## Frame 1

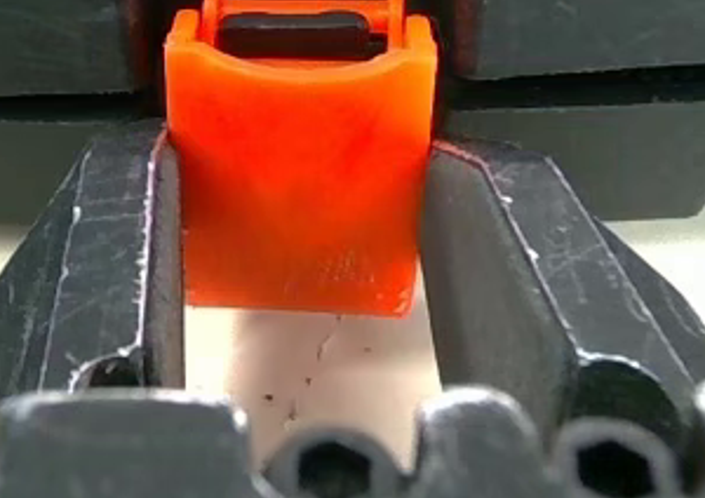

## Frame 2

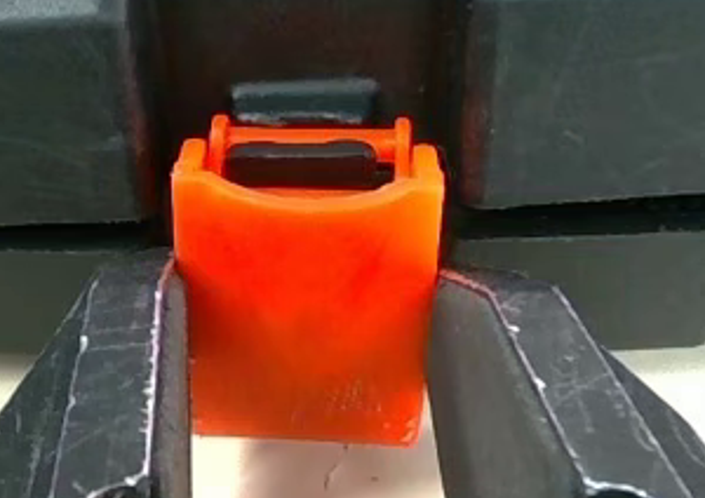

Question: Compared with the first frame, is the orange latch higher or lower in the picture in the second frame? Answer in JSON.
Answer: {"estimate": "lower"}

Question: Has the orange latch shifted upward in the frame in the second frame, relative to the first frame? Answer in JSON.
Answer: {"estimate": "no"}

